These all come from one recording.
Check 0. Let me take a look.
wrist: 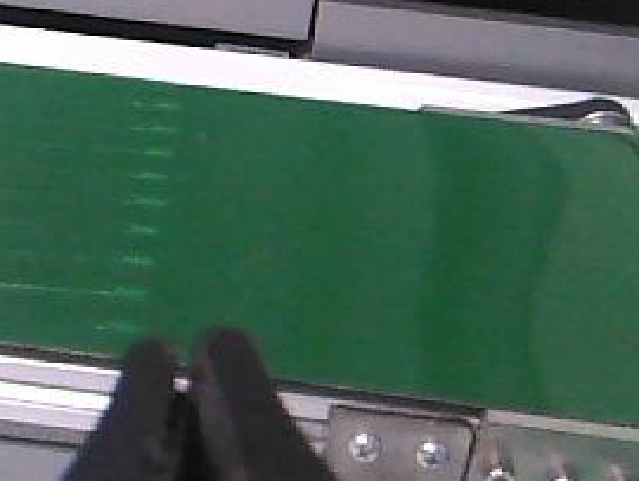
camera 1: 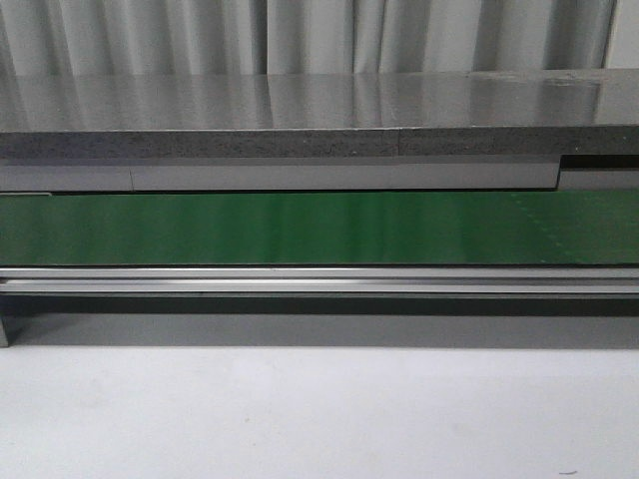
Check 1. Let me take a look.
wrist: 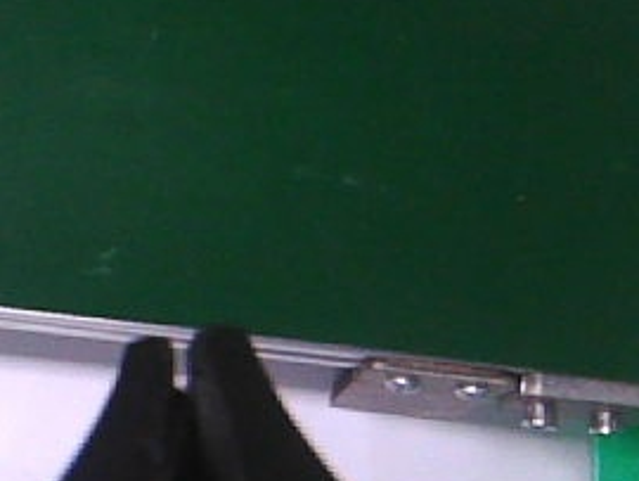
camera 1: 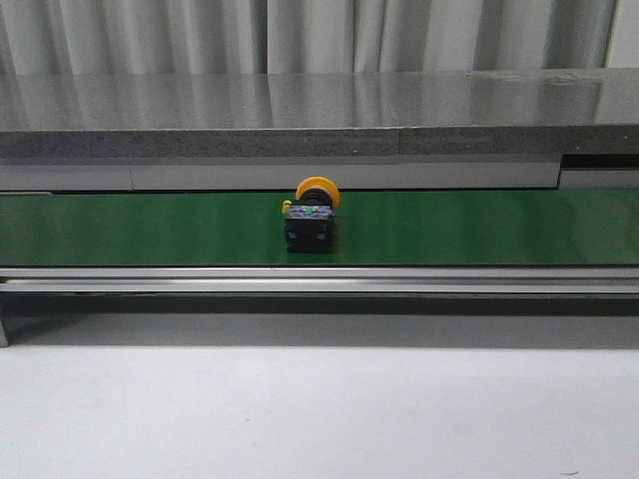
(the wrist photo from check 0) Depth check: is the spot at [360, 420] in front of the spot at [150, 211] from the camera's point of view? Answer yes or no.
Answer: Yes.
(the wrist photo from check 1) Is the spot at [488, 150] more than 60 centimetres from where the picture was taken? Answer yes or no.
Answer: No.
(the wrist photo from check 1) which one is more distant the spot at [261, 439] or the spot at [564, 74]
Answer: The spot at [564, 74].
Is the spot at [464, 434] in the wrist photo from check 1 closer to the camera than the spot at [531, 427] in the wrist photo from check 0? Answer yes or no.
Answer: No.
